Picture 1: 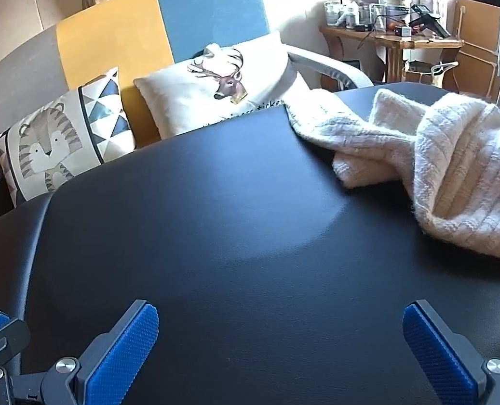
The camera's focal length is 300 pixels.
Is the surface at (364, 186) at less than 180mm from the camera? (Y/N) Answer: N.
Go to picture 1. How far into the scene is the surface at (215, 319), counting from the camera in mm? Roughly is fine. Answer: Around 250mm.
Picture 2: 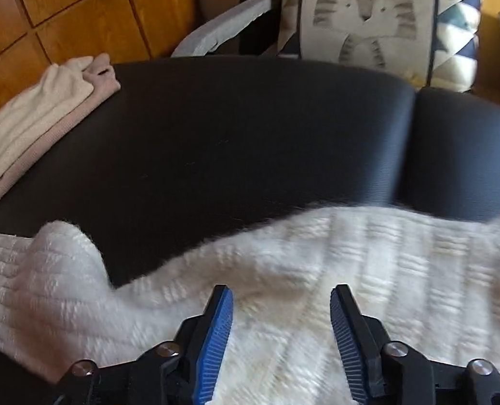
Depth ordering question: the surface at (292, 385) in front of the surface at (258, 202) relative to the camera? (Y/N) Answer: Y.
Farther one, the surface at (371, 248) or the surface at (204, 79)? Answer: The surface at (204, 79).
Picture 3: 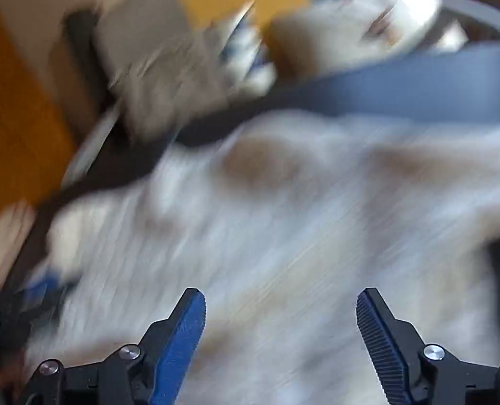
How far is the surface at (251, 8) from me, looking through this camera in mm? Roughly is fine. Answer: Around 760mm.
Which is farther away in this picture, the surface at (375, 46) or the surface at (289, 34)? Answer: The surface at (289, 34).
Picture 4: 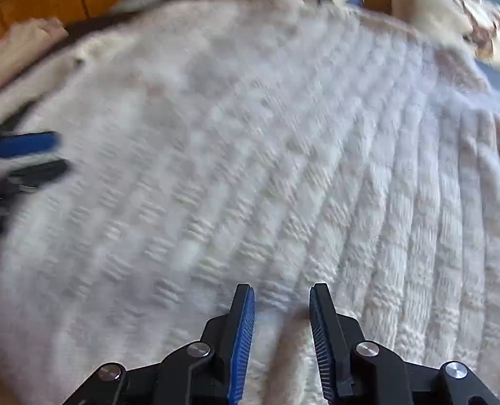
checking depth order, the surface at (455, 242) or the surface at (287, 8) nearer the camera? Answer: The surface at (455, 242).
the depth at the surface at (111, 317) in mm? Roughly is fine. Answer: Around 130mm.
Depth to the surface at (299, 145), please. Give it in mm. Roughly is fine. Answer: Around 187mm.
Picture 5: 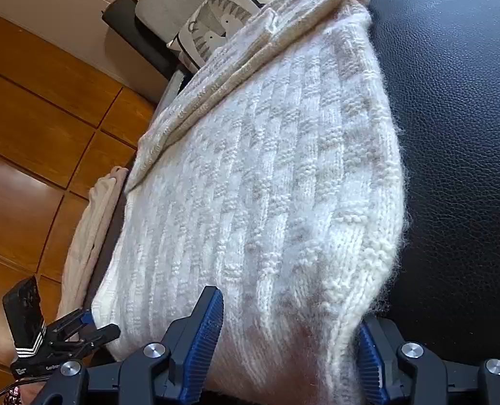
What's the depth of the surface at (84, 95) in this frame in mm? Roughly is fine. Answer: Around 1330mm.
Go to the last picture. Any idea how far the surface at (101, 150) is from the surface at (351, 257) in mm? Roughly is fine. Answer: Around 1449mm.
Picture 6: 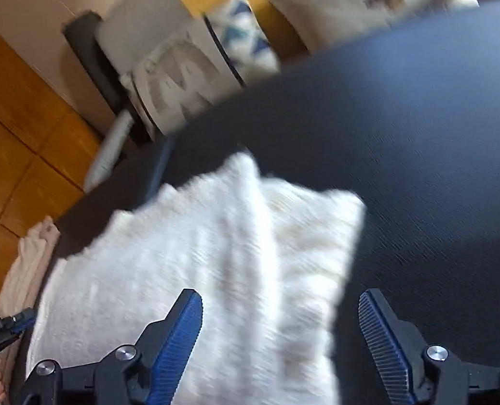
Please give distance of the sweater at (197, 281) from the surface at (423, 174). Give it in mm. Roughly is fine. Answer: Around 170mm.
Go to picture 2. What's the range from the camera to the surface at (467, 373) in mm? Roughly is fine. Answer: Around 55mm.
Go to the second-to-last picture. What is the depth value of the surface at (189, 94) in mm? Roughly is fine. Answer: Around 408mm.
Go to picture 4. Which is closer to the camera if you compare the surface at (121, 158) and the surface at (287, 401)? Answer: The surface at (287, 401).
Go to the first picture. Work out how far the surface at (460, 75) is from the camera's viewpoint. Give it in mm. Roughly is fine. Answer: Around 1506mm.
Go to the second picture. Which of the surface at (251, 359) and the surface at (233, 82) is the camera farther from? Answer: The surface at (233, 82).
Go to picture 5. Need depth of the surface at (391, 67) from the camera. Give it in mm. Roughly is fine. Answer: Around 163mm.
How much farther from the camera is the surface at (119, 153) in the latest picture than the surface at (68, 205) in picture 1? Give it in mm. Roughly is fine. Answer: 444mm.
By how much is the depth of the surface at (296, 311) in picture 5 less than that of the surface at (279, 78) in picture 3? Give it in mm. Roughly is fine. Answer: 719mm.
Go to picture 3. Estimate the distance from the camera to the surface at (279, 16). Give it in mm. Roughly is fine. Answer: Around 745mm.
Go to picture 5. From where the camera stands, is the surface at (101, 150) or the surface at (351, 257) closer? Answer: The surface at (351, 257).
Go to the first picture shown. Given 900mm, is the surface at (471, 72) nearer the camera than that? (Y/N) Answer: N.
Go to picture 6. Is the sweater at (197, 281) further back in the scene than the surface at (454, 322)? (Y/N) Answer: Y.
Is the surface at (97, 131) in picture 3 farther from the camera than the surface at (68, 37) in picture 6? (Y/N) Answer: N.
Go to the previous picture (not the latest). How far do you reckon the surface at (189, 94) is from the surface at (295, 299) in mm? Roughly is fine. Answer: Around 367mm.
